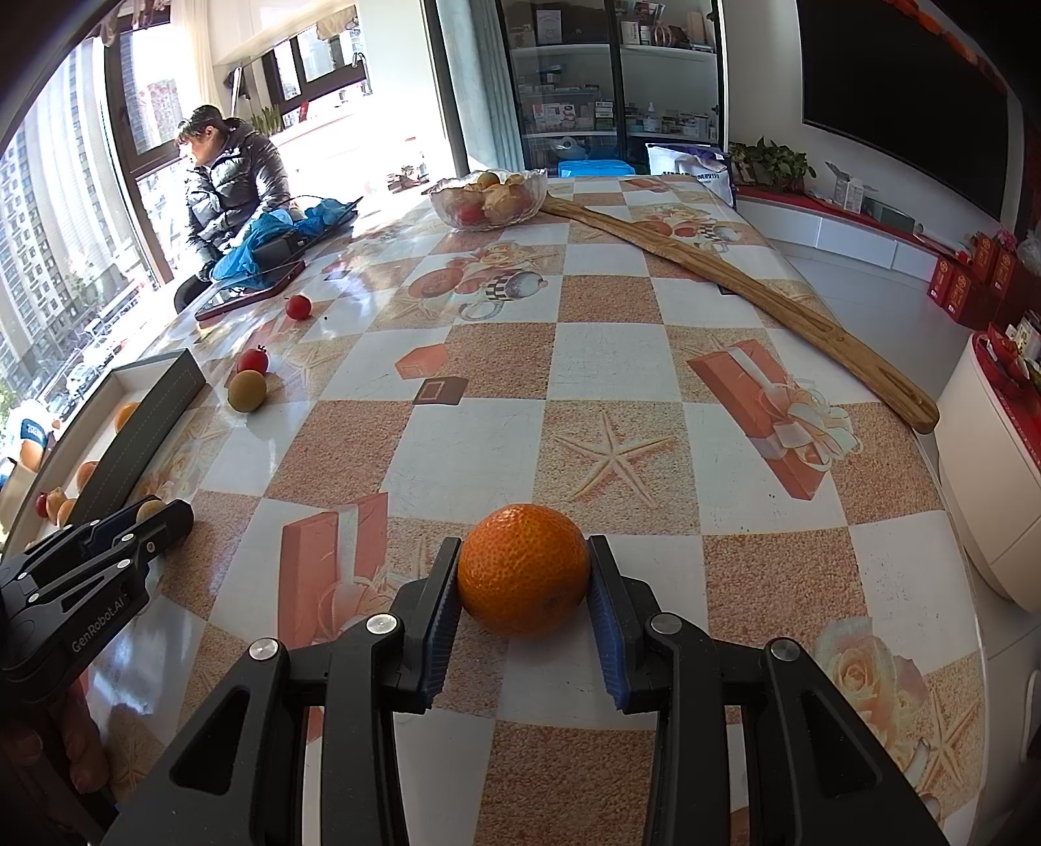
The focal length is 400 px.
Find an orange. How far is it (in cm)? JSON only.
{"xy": [526, 556], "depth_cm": 9.3}
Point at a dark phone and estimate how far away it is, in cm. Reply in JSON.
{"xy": [236, 295], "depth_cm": 36.3}
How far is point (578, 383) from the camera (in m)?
0.184
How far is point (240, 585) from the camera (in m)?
0.129
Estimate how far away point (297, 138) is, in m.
1.132
